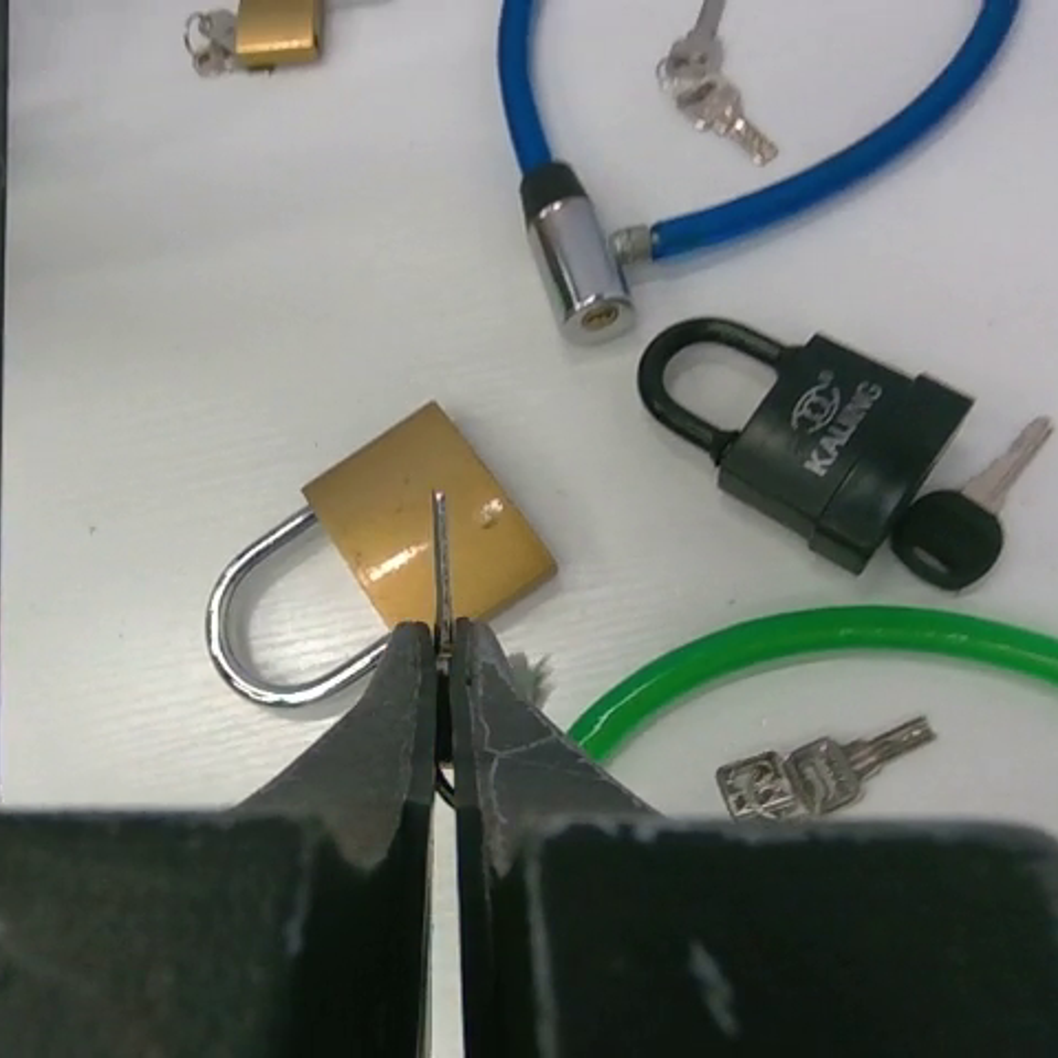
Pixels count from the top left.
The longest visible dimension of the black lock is 87 mm.
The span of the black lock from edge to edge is 51 mm.
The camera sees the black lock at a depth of 257 mm.
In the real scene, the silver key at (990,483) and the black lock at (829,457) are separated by 55 mm, point to point.
